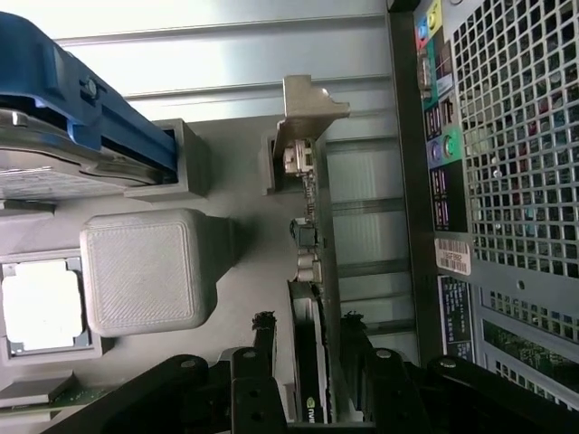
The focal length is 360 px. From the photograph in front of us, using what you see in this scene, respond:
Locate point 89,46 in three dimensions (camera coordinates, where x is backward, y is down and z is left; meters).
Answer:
(-0.226, -0.112, 0.128)

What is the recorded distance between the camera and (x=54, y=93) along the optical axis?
0.079 m

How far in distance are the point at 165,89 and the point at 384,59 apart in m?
0.142

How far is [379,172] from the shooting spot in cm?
23.0

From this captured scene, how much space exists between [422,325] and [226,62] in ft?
0.675

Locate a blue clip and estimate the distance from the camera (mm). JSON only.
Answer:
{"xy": [82, 100], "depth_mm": 93}

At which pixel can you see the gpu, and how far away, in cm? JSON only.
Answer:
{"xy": [309, 363], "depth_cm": 14.8}

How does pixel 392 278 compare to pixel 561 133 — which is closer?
pixel 561 133

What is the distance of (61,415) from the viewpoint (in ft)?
0.712

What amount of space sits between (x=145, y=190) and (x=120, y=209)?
49 millimetres

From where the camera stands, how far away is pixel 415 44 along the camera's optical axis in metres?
0.212

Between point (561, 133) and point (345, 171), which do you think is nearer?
point (561, 133)

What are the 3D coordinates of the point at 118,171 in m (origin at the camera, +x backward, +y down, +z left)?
(-0.145, -0.020, 0.069)

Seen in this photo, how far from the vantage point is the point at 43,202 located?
0.692ft

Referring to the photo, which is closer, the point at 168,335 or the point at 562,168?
the point at 562,168

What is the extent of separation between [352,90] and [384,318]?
0.149 m

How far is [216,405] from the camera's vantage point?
0.096 metres

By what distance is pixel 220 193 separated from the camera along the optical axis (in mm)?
223

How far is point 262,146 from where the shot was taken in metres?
0.185
